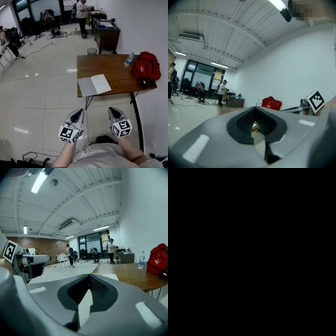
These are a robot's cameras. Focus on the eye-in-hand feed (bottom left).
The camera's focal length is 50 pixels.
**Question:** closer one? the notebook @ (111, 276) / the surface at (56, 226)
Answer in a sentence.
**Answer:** Of the notebook @ (111, 276) and the surface at (56, 226), nearest the camera position is the notebook @ (111, 276).

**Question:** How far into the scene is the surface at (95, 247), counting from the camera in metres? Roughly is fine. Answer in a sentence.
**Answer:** The depth of the surface at (95, 247) is 4.6 metres.

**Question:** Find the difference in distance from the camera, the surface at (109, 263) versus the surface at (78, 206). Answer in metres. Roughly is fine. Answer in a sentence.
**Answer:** The offset in depth of the surface at (109, 263) relative to the surface at (78, 206) is 1.1 metres.

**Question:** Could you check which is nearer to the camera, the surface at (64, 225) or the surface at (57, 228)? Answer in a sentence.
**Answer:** From the camera's viewpoint, the closer of the surface at (64, 225) and the surface at (57, 228) is the surface at (64, 225).

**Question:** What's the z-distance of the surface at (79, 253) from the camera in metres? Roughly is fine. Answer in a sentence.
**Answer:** The surface at (79, 253) appears at a camera distance of 5.3 metres.

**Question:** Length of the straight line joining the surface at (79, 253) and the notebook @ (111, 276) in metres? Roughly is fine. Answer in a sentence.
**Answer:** The 3D distance between the surface at (79, 253) and the notebook @ (111, 276) comes to 4.9 metres.

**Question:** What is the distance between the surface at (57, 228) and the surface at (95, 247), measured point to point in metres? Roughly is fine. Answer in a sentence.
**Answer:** Measured in 3D, the distance from the surface at (57, 228) to the surface at (95, 247) is 3.6 metres.

